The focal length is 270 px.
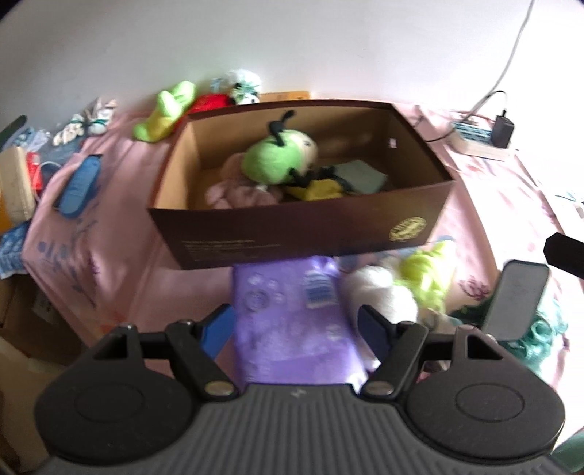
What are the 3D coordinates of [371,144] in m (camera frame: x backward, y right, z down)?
(-0.418, 0.115, -0.162)

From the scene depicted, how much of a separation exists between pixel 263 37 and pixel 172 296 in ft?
1.834

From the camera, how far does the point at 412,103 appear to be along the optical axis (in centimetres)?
60.0

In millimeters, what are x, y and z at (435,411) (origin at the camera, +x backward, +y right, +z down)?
(-48, 31, 39)

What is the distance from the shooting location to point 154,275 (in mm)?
298

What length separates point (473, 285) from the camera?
0.289 m

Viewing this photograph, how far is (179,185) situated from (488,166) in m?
0.564

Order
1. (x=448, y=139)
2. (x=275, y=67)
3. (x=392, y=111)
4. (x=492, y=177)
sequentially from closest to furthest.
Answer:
(x=392, y=111)
(x=492, y=177)
(x=448, y=139)
(x=275, y=67)

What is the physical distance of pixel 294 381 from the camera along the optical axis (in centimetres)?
17.8

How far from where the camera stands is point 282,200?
1.183 ft

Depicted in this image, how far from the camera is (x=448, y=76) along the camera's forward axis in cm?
52.4

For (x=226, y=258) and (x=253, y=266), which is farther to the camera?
(x=226, y=258)

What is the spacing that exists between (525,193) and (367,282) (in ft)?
1.508

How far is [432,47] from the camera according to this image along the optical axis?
0.470 metres

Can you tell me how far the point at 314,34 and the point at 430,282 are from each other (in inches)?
22.07

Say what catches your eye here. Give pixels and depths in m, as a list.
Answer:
- brown box (292, 227): 0.246 m
- plain white wall (292, 44): 0.493 m
- purple pack (292, 314): 0.213 m
- green plush (270, 156): 0.298 m

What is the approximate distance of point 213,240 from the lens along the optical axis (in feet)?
0.836

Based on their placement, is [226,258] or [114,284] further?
[114,284]
